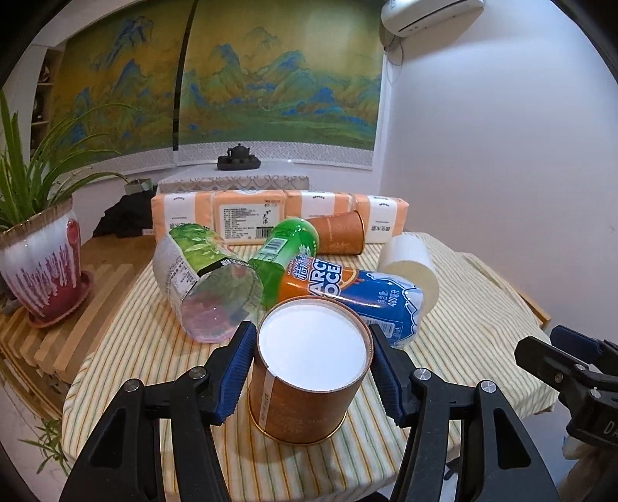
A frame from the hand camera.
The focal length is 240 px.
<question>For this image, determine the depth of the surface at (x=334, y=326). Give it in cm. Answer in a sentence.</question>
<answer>The distance between the lens and the surface at (x=334, y=326) is 11.0 cm.</answer>
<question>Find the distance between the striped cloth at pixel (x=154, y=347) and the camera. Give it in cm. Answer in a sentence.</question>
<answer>From the viewpoint of this photo, the striped cloth at pixel (x=154, y=347) is 17.5 cm away.</answer>
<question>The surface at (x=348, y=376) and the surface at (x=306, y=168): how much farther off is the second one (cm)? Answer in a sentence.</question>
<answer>The camera's distance to the surface at (x=306, y=168) is greater than its distance to the surface at (x=348, y=376) by 155.7 cm.</answer>
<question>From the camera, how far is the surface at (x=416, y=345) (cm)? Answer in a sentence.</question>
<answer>The estimated depth of the surface at (x=416, y=345) from the camera is 21.2 cm.</answer>
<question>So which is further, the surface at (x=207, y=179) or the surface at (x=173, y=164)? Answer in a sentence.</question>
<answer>Checking the surface at (x=207, y=179) against the surface at (x=173, y=164), the farther from the camera turns out to be the surface at (x=173, y=164).</answer>
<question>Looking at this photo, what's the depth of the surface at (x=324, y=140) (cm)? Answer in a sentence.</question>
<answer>The surface at (x=324, y=140) sits 156.5 cm from the camera.</answer>
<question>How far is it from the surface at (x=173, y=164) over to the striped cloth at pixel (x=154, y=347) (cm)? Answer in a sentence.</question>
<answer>The distance of the surface at (x=173, y=164) from the striped cloth at pixel (x=154, y=347) is about 168.6 cm.</answer>
